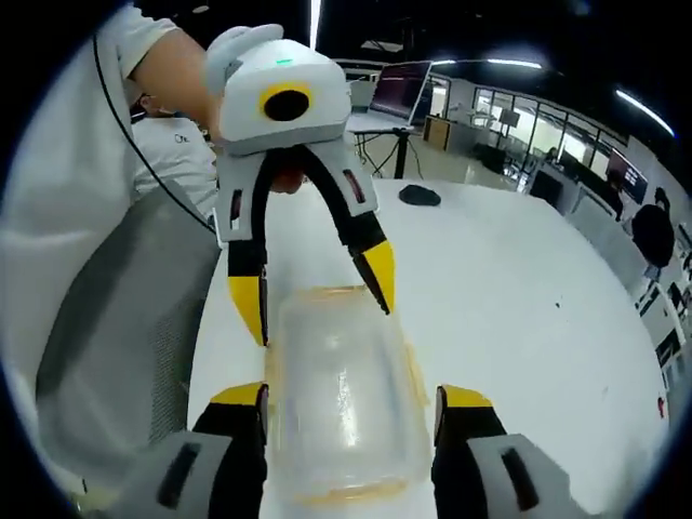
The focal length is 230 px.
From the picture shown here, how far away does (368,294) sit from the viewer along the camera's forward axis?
308 mm

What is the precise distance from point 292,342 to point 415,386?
149 millimetres

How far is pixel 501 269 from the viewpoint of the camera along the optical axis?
1.157ft

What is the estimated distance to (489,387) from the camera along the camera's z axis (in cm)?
20.9

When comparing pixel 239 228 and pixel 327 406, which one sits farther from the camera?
pixel 327 406

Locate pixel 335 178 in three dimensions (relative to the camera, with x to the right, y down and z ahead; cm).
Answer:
(-0.8, -6.7, 14.6)

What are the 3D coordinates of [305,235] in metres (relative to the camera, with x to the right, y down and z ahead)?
(-0.075, -0.074, 0.401)

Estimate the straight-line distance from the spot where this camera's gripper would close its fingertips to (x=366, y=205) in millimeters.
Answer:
108

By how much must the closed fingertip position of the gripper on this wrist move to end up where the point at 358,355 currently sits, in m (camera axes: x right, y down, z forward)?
(0.002, 0.034, 0.118)

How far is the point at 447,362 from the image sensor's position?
0.237m

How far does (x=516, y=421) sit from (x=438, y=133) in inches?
204.80

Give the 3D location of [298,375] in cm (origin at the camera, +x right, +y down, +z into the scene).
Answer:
(-5.2, 10.7, 22.5)

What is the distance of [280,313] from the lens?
28.2 centimetres

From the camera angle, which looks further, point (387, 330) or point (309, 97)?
point (387, 330)

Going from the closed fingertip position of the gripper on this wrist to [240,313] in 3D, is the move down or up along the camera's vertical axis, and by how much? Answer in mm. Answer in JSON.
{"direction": "up", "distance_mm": 30}

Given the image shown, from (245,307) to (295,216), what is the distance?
13.27 inches

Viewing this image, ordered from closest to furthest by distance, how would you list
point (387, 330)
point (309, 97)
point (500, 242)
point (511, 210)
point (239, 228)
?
point (309, 97)
point (239, 228)
point (387, 330)
point (500, 242)
point (511, 210)

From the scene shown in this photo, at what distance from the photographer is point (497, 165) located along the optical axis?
351.0 centimetres

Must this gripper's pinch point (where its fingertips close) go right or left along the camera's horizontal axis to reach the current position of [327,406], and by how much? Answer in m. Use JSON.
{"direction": "left", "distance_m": 0.031}

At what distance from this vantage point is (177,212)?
29.6 cm

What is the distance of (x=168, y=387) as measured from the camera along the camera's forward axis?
7.62 inches

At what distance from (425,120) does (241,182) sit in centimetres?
565.8

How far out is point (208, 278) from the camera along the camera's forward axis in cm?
33.8

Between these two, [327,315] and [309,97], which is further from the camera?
[327,315]

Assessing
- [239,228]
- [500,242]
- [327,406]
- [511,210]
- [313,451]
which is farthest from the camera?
[511,210]

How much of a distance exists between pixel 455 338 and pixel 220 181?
0.299m

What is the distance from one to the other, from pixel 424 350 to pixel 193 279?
357 mm
